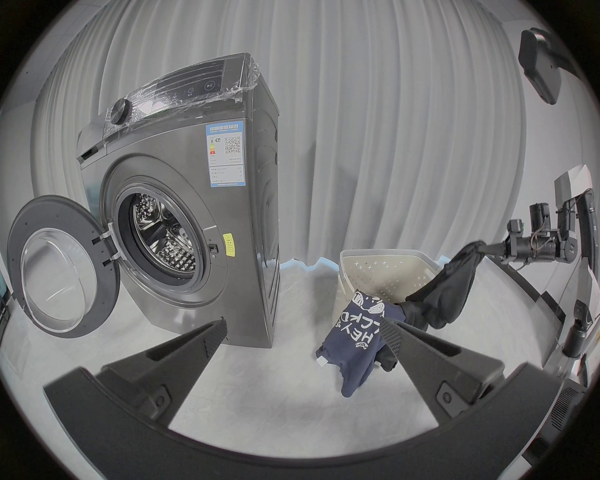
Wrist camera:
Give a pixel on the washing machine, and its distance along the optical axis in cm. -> (188, 207), 29.1 centimetres
